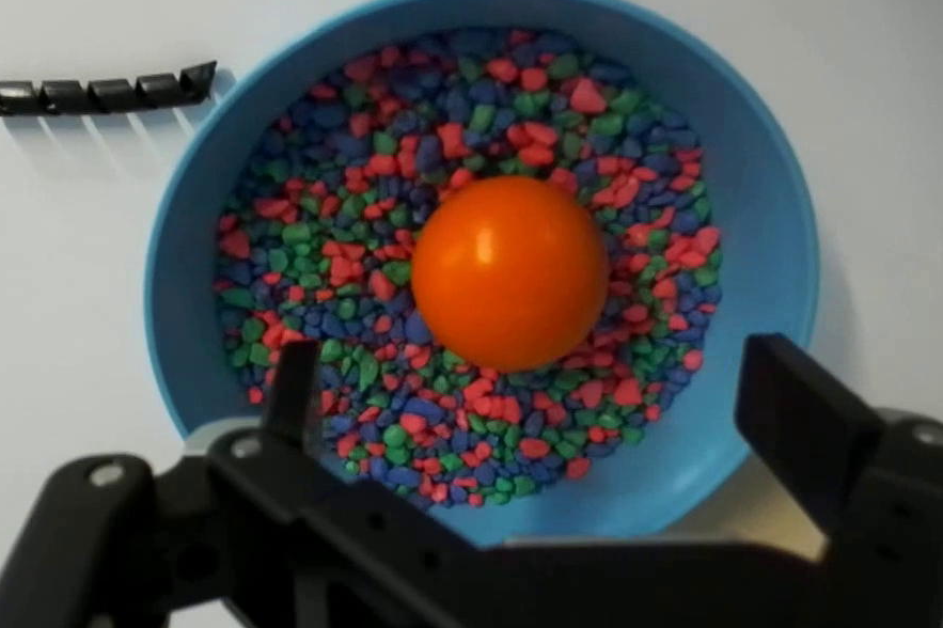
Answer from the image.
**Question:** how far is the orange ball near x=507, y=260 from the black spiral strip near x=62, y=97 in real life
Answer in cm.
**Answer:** Somewhere around 14.6 centimeters.

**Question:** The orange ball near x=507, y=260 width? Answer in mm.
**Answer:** That'd be about 50 millimeters.

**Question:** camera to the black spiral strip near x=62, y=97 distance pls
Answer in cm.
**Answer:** 23.9 centimeters or so.

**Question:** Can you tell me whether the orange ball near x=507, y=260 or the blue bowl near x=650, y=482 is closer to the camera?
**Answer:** It's the orange ball.

